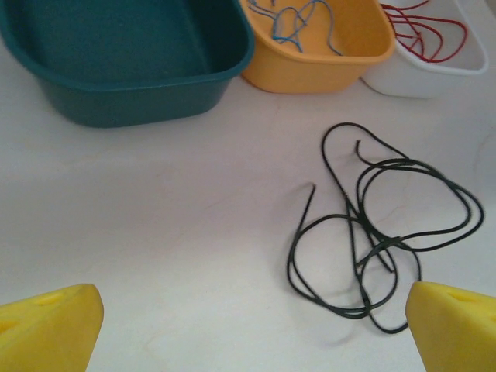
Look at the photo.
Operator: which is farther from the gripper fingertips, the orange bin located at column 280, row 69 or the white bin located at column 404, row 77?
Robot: white bin
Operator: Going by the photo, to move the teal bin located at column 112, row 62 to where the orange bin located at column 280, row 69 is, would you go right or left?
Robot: right
